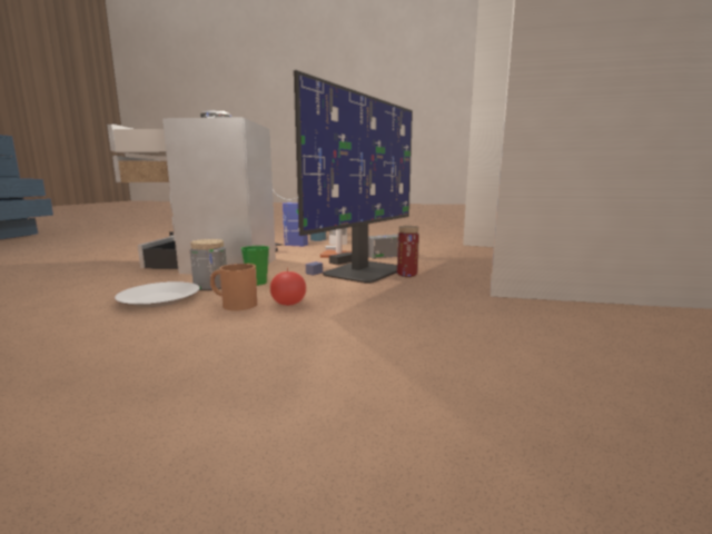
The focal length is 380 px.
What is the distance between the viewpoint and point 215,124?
3.280ft

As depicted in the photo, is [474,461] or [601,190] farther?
[601,190]

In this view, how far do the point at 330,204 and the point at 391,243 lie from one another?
0.436 metres

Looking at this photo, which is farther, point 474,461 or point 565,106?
point 565,106

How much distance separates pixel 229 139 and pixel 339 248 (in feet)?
1.671

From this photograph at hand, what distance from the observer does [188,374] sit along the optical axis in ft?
1.738

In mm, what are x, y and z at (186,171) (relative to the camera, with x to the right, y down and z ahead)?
(-460, -258, 1033)

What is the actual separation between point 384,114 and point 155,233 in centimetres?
143.0

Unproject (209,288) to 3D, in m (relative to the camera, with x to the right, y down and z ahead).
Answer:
(-0.355, 0.053, 0.923)

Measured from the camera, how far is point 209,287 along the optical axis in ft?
3.026

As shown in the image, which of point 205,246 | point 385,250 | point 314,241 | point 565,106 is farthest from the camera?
point 314,241

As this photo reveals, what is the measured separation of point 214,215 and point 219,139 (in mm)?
202

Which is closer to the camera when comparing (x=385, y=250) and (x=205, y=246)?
(x=205, y=246)

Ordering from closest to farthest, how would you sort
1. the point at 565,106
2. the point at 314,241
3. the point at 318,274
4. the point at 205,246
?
the point at 565,106 → the point at 205,246 → the point at 318,274 → the point at 314,241

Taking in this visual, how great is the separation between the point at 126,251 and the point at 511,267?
53.06 inches

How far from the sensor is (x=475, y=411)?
0.446 meters

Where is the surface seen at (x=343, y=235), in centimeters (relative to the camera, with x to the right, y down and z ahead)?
(-5.3, -13.2, 158.7)

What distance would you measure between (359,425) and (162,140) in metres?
0.963

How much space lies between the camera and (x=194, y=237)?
107.3 centimetres

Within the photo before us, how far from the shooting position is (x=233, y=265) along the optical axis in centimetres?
83.1

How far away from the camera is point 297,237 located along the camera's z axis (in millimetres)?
1546

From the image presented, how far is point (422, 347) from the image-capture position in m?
0.615

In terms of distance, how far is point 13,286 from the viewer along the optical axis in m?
0.968
